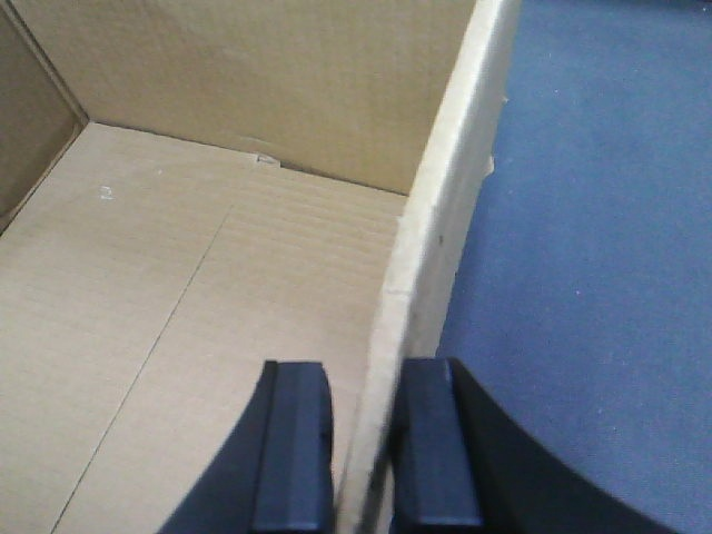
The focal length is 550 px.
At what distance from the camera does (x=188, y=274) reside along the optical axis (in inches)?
13.08

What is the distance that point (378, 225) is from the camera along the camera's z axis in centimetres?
35.2

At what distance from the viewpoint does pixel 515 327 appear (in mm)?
478

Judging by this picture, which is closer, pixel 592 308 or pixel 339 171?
pixel 339 171

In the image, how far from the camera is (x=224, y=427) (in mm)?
282

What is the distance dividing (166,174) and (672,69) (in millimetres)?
613

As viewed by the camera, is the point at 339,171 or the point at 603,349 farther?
the point at 603,349

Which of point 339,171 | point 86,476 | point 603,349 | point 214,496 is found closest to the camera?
point 214,496

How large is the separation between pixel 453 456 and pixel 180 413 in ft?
0.776

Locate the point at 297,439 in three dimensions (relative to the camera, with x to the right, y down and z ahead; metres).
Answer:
(-0.009, 0.029, 0.085)

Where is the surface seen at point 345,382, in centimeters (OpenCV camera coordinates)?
(-0.5, 7.1, 29.3)

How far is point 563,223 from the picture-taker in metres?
0.541

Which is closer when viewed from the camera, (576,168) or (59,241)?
(59,241)

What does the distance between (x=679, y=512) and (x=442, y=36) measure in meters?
0.374

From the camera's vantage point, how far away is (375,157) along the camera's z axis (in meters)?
0.336

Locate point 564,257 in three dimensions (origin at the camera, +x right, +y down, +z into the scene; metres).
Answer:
(0.198, 0.008, 0.520)

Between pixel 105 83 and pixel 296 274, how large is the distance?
182 mm

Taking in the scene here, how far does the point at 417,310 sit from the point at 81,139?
1.249 feet

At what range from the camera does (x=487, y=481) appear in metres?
0.074

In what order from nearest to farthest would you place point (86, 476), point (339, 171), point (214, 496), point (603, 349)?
point (214, 496) < point (86, 476) < point (339, 171) < point (603, 349)

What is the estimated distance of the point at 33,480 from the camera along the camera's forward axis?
0.277 meters

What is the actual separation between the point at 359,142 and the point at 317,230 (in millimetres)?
60

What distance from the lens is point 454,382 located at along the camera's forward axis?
0.327 feet
